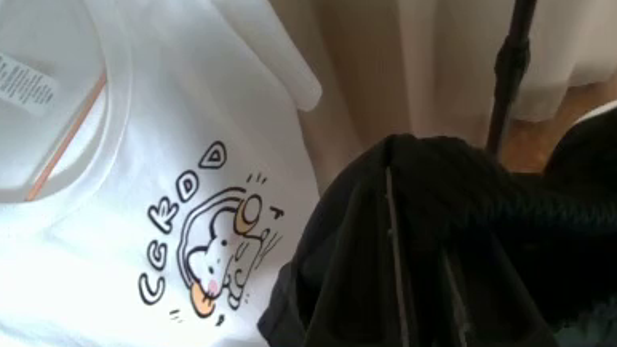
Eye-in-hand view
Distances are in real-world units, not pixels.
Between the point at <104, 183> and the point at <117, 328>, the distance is 13.6 cm.
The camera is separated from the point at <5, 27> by 34.1 cm.
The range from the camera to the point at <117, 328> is 47.6 cm.
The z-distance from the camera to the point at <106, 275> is 45.6 cm.
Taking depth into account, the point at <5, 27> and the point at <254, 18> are 25.1 cm apart.
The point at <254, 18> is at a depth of 54.5 cm.
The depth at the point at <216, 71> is 52.5 cm.
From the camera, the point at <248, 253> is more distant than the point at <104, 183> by 25.7 cm.
